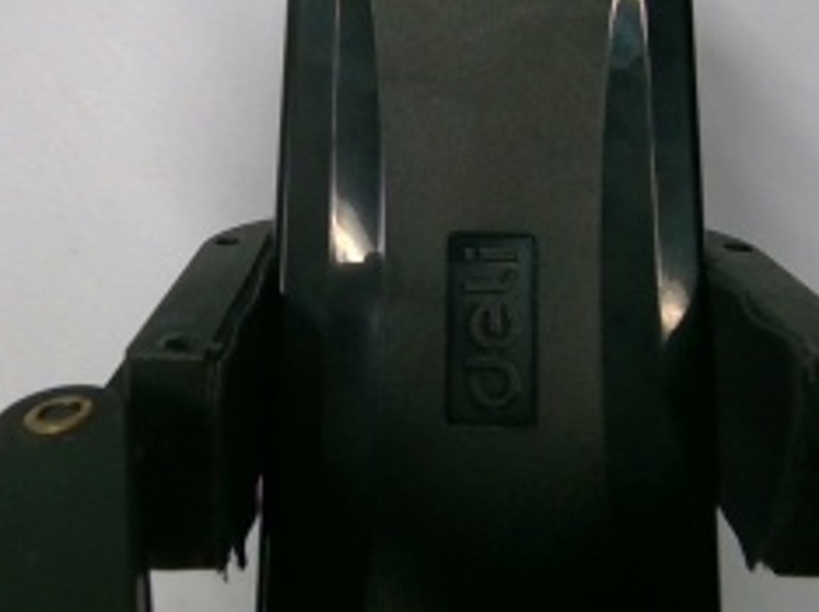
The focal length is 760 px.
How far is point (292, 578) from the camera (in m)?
0.072
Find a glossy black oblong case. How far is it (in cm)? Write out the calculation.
Location: (491, 491)
Edge pixels: (281, 234), (698, 234)
Size in the image = 698 − 281 = 417 px
Real size ≈ 4.3 cm
Distance = focal length × real size ÷ size in the image = 760 × 4.3 ÷ 417 = 7.8 cm
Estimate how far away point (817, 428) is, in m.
0.062
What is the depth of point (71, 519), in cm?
4.9
